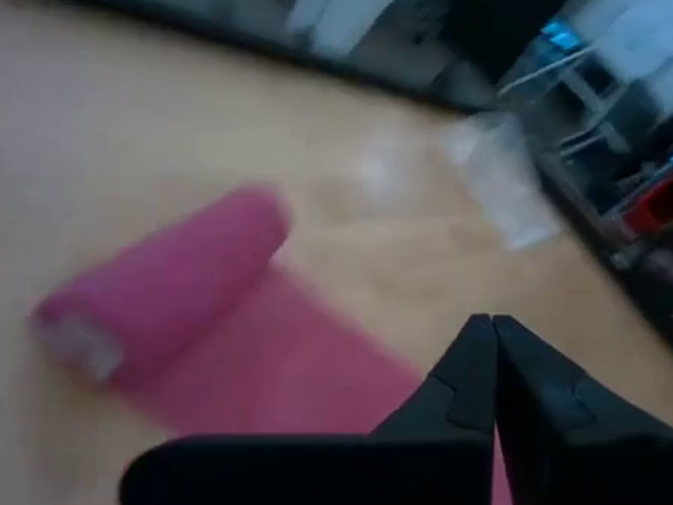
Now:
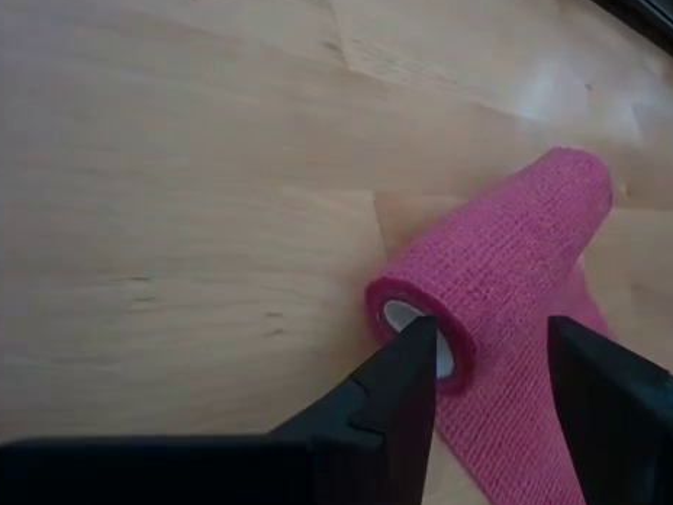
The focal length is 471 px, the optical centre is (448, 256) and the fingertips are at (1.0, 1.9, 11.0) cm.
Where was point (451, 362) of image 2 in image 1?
[121, 354]
